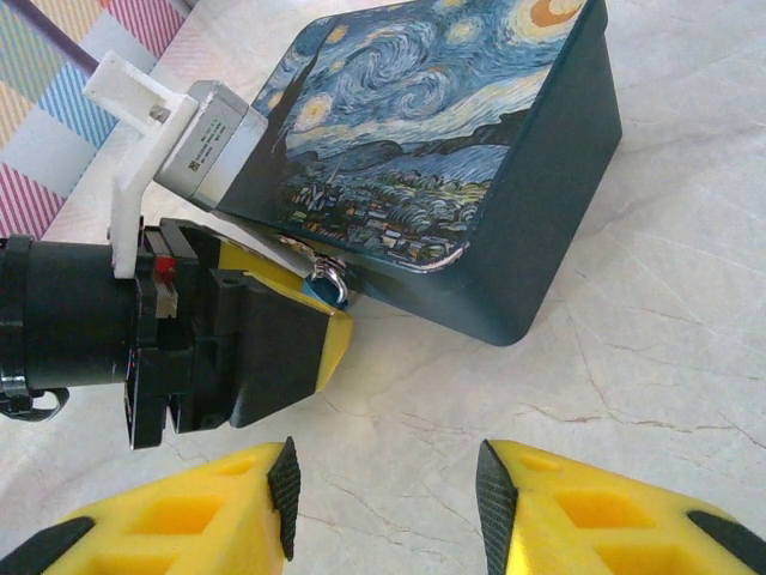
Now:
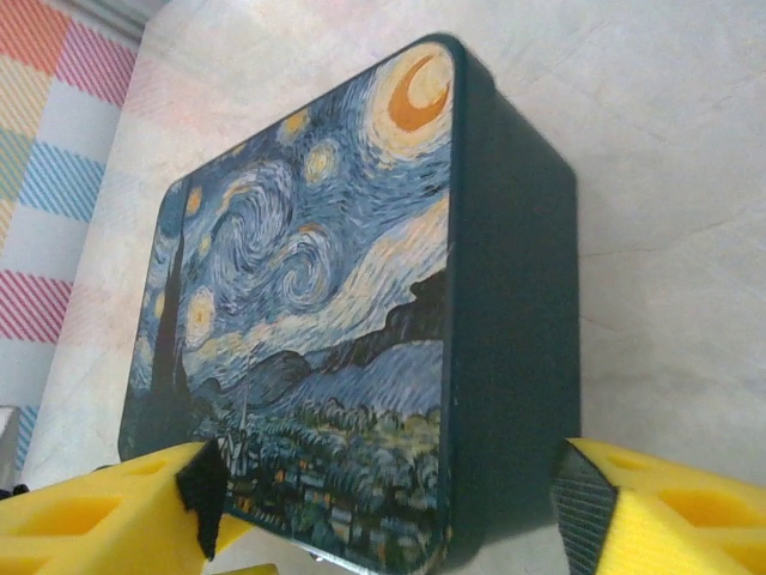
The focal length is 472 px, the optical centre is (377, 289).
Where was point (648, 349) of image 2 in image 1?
[672, 128]
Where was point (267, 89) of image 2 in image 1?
hidden
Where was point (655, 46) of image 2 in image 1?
out of view
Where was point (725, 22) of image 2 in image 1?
out of view
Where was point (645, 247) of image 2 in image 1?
[672, 76]
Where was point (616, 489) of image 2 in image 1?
on the gripper
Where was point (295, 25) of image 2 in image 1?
out of view
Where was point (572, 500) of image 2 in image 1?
on the gripper
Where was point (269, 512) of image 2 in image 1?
on the gripper
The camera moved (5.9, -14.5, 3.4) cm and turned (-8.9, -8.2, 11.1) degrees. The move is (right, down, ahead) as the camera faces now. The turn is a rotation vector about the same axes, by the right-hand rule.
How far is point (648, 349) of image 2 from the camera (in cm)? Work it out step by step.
In image 1: (672, 128)
Lens distortion: small
With the camera's turn undone = (672, 128) rotated by (8.9, 8.2, -11.1) degrees = (754, -57)
Parallax in y = -57 − 349 = -406 px
Pixels from centre = -57 − 289 = -346 px
Depth = (focal length × move down − pixels from centre × move ahead) ÷ parallax = (472 × (-14.5) − (-346) × 3.4) ÷ (-406) = (-6844 − (-1176.4)) ÷ (-406) = -5667.6 ÷ (-406) = 14.0 cm
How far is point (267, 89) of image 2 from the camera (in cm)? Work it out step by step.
In image 1: hidden, so can't triangulate
Depth by eye ≈ 34.2 cm
